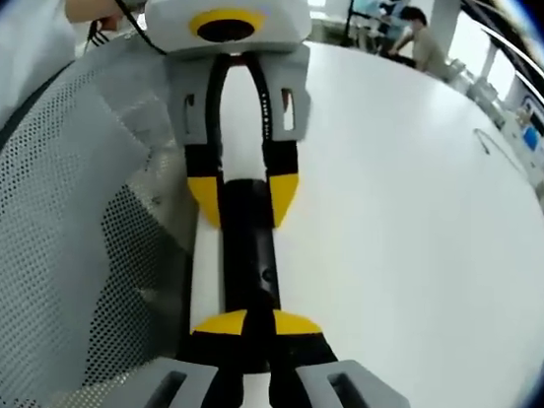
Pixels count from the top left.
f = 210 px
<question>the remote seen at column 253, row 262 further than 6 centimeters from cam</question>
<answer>yes</answer>
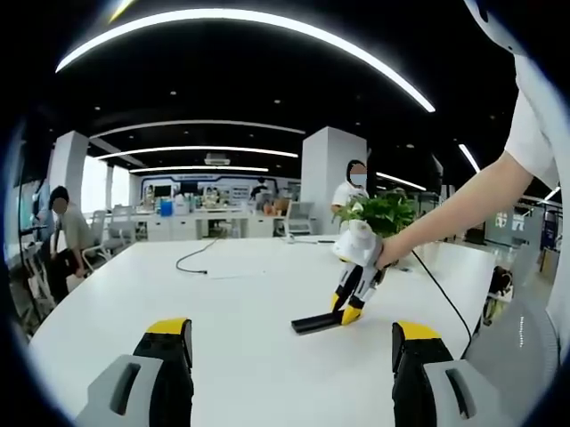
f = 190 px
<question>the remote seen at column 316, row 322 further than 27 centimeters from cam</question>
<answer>yes</answer>
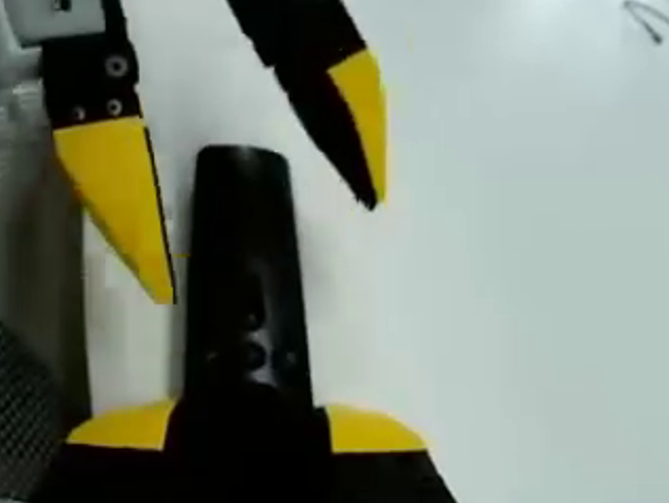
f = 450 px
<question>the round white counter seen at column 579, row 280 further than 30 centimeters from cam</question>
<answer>no</answer>
